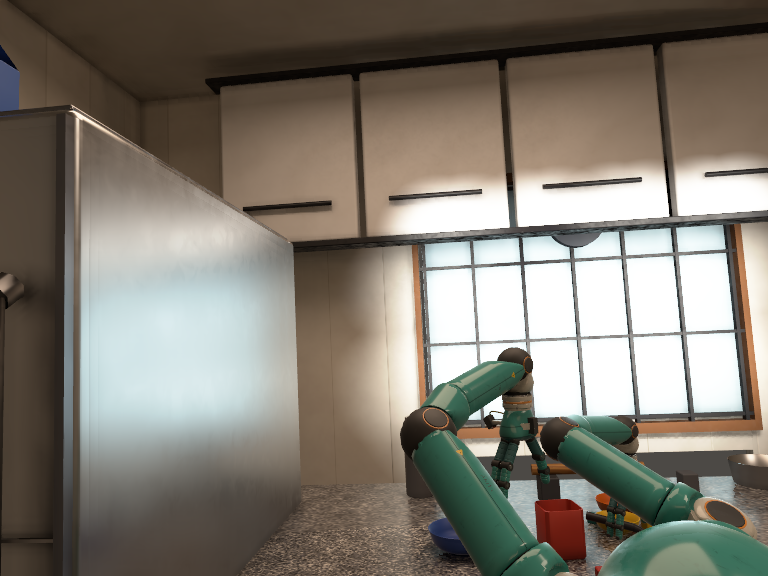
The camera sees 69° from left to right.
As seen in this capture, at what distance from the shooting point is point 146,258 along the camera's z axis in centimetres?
104.1

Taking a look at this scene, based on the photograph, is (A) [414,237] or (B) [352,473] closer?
(A) [414,237]

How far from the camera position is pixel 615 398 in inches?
108.91

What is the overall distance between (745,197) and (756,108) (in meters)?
0.413

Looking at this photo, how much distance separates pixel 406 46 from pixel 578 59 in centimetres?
82.3

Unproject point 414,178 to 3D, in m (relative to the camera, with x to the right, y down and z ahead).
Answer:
(0.146, -0.522, 2.649)

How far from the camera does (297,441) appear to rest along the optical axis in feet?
6.532

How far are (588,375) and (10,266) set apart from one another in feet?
8.397

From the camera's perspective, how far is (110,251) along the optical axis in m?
0.928

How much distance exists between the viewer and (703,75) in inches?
100.13

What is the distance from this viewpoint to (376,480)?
2878 mm

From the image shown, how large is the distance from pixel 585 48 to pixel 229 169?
180.1cm

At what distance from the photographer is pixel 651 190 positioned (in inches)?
99.37

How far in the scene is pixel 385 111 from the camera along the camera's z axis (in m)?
2.694

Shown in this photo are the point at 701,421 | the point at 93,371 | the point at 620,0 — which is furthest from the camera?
the point at 701,421

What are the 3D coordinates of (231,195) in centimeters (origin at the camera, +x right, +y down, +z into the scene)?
(-75.3, -45.7, 274.2)

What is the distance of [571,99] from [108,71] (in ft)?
7.593

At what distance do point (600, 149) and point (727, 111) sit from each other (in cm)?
58.2

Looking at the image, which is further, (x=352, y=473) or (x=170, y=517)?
(x=352, y=473)

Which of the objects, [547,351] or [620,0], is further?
[547,351]

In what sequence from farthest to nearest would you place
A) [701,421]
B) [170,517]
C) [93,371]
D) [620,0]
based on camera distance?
[701,421], [620,0], [170,517], [93,371]

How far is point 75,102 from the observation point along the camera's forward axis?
8.638 ft

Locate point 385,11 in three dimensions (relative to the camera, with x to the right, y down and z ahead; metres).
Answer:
(0.007, -1.215, 2.440)
